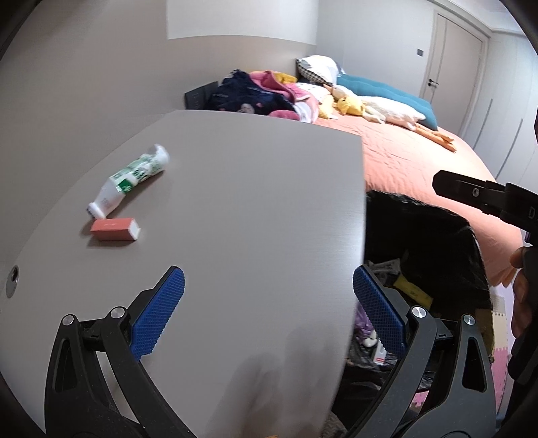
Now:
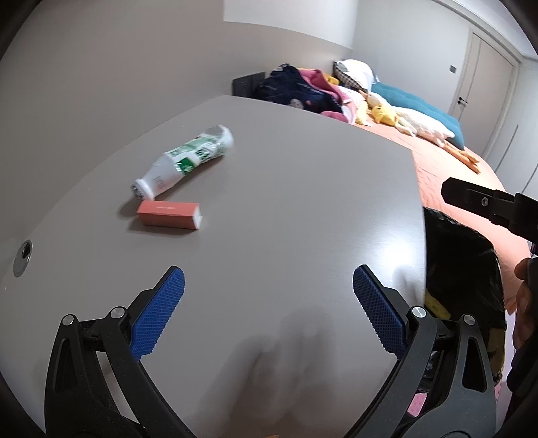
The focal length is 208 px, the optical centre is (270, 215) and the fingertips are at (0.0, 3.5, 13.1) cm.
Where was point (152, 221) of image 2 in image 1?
[103, 237]
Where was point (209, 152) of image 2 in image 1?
[145, 170]
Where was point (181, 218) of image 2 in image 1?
[121, 232]
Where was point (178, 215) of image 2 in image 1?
[118, 229]
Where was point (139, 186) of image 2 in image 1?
[91, 208]
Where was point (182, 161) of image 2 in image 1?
[122, 183]
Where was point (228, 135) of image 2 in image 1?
[162, 152]
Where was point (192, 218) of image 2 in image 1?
[128, 230]
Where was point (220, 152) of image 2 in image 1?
[157, 169]
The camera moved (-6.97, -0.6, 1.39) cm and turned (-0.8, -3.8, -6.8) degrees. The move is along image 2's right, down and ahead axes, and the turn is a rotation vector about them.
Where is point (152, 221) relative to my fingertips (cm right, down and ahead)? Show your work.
Same point in image 1: (103, 237)
Lens distortion: too large to triangulate
Depth ~ 18.9 cm
Right of the camera ~ -12.1 cm
Down from the camera ~ 0.6 cm
From the fingertips = (right, down, depth) - fingertips = (-12.1, 0.6, 18.9) - (0.0, 3.5, 13.1) = (-12.1, -2.9, 5.8) cm
Between the fingers? no
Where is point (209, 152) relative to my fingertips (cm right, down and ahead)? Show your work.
Same point in image 1: (145, 170)
Lens distortion: too large to triangulate
Depth ~ 22.9 cm
Right of the camera ~ -7.1 cm
Down from the camera ~ -7.4 cm
From the fingertips = (right, down, depth) - fingertips = (-7.1, -7.4, 22.9) - (0.0, 3.5, 13.1) = (-7.1, -10.9, 9.8) cm
Between the fingers? no
